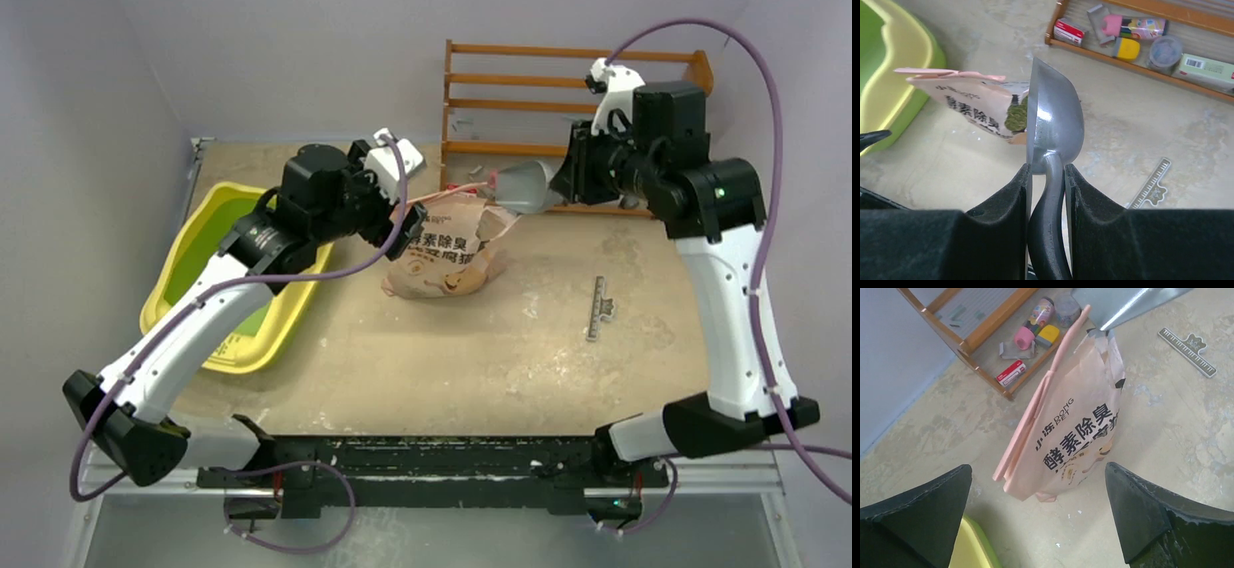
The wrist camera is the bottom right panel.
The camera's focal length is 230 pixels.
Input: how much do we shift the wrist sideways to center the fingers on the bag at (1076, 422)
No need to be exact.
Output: Measured sideways from the fingers, the position of the bag at (1076, 422) is 4 centimetres to the right.
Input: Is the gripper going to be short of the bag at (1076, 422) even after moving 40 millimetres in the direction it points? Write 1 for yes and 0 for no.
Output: 1
